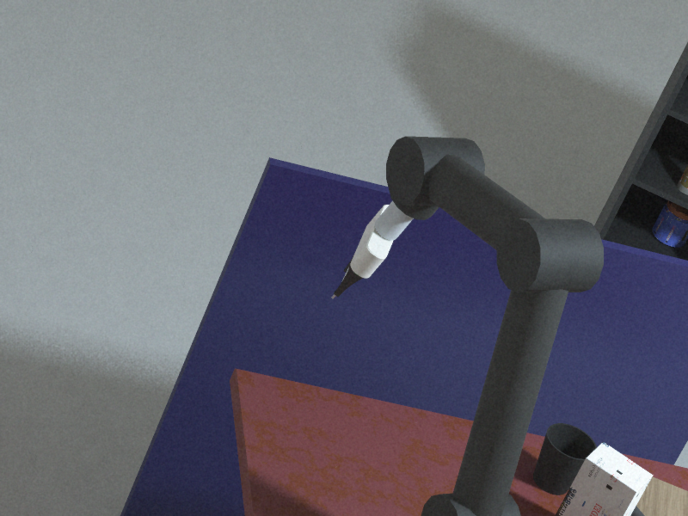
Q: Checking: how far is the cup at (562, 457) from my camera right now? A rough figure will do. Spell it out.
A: four hundred eleven centimetres
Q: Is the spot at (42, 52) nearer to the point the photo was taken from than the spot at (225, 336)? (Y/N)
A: N
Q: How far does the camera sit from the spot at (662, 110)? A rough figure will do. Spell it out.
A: five hundred sixty-five centimetres
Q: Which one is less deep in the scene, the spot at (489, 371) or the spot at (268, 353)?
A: the spot at (489, 371)
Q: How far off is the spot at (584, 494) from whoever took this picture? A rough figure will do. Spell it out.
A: four hundred one centimetres
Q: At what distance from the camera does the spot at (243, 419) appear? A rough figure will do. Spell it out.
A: four hundred three centimetres
